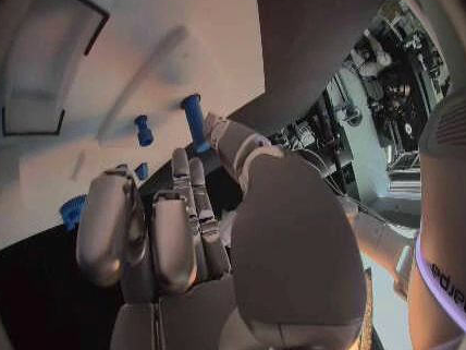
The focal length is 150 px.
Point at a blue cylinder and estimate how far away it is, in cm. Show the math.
Position in the image: (191, 105)
Edge pixels: (190, 96), (200, 152)
Span in the image = √((200 − 190)² + (152 − 96)²) = 57 px
Real span ≈ 4.7 cm
Depth = focal length × real span / span in the image = 150 × 4.7 / 57 = 12.4 cm
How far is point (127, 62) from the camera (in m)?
0.064
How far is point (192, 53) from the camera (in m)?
0.090
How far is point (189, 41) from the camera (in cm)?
8.0
